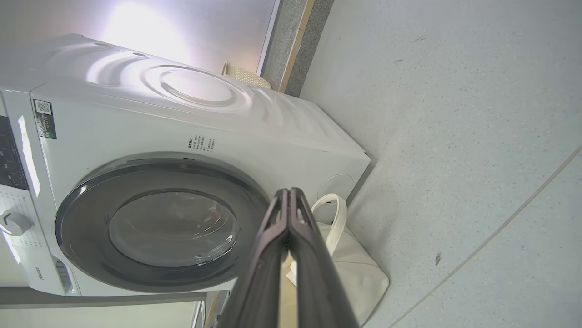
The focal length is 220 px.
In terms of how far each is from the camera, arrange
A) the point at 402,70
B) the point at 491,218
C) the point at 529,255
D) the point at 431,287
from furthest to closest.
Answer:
the point at 402,70 > the point at 431,287 > the point at 491,218 > the point at 529,255

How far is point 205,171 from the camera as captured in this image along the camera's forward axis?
447mm

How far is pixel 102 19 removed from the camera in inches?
38.18

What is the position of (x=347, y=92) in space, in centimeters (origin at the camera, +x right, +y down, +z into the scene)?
(21.0, -26.2, 81.8)

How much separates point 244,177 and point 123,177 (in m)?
0.223

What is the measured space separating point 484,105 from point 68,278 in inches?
41.51

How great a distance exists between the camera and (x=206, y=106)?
1.642 feet

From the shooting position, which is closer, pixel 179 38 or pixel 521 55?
pixel 521 55

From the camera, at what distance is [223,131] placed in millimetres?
450

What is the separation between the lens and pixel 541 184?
330 millimetres

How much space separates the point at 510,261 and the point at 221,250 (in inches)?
25.54

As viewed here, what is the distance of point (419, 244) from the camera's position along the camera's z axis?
493 mm

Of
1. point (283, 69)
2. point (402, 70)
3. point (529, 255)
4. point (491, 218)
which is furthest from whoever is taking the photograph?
point (283, 69)

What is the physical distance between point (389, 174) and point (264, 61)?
3.395 ft

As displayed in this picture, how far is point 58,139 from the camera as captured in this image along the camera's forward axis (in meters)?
0.367

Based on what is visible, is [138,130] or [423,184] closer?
[138,130]

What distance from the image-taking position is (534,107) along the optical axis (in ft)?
1.146

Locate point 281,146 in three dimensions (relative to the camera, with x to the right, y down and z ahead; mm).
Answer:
(-19, -40, 510)

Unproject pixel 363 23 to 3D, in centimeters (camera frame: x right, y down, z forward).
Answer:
(26.2, -49.9, 78.8)

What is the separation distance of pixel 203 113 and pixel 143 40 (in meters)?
0.940

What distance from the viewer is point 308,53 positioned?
106.2cm

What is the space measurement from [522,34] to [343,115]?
1.629 ft

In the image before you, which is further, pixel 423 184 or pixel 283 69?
pixel 283 69
